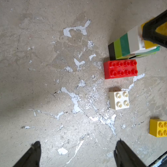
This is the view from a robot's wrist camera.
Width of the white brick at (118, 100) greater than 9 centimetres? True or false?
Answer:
False
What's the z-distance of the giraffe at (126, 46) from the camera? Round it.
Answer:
Roughly 18 centimetres.
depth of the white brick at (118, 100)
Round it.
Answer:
Approximately 21 centimetres.
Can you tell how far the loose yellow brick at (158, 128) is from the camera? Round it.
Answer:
24 centimetres or so.
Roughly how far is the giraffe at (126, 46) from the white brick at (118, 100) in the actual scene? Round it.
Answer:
Straight line: 9 centimetres.
